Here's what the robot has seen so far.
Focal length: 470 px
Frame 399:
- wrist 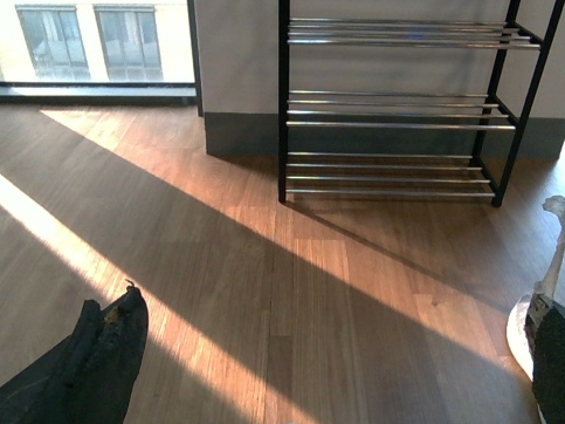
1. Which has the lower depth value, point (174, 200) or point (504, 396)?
point (504, 396)
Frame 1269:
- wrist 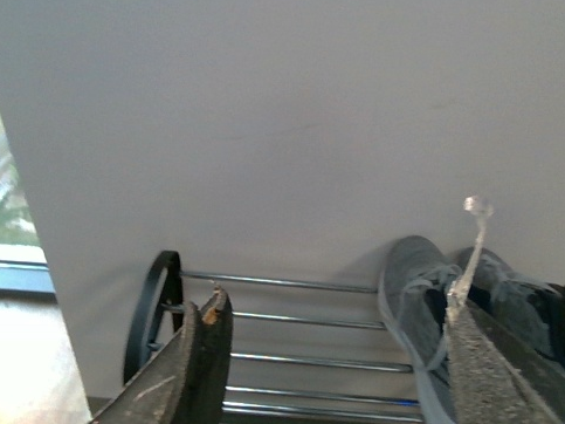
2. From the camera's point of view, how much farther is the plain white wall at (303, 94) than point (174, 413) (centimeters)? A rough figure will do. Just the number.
43
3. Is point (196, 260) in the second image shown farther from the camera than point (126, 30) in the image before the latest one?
No
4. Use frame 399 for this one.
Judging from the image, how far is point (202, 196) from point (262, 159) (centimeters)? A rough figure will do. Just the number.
21
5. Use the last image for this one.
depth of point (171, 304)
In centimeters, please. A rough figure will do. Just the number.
58
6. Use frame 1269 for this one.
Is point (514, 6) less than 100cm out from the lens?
Yes
